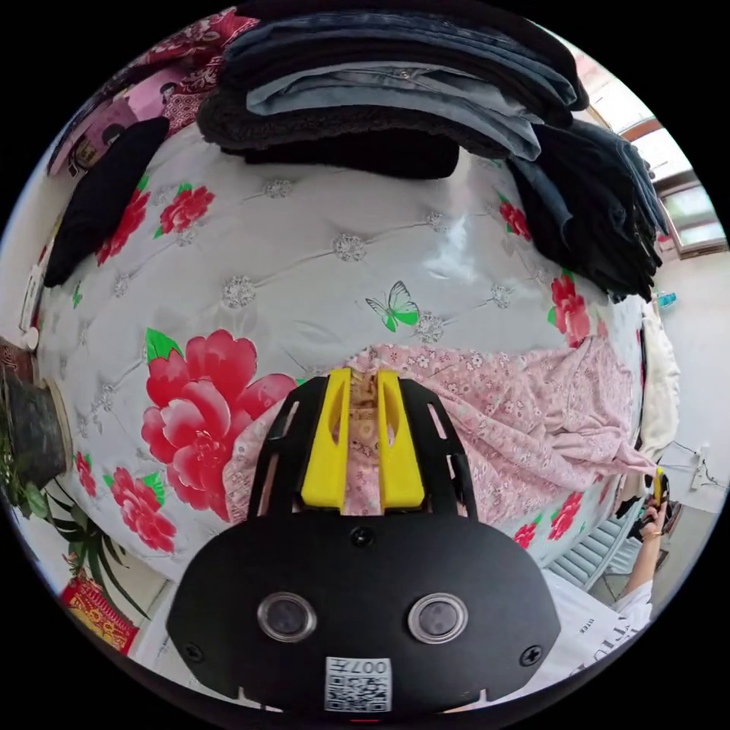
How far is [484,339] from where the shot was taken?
0.753 ft

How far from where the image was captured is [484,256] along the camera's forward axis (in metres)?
0.233

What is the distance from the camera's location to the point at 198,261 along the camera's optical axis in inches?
6.73

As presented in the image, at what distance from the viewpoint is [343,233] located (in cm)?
19.9

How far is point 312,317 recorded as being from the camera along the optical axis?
194 mm

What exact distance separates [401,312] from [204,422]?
230 mm

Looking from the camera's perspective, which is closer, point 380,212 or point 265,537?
point 265,537

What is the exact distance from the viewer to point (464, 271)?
226 millimetres

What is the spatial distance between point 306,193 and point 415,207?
0.132 meters

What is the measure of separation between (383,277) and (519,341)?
0.198m

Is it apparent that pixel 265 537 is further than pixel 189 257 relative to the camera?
No

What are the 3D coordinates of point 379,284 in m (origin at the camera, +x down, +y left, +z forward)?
(-0.088, -0.012, 0.206)

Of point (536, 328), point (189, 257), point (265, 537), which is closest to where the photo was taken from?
point (265, 537)

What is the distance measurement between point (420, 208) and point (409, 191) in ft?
0.103

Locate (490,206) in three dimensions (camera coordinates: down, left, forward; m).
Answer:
(-0.256, -0.192, 0.240)

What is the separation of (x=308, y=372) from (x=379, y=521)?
0.524 feet

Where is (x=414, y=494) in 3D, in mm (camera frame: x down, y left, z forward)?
(40, -16, 62)

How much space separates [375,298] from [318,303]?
2.21 inches

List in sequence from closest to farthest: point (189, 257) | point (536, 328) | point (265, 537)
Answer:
point (265, 537)
point (189, 257)
point (536, 328)

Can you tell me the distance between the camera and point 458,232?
226 mm

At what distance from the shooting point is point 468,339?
0.225m

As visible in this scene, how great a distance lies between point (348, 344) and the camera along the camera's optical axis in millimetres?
200

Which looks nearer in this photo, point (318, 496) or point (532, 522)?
point (318, 496)
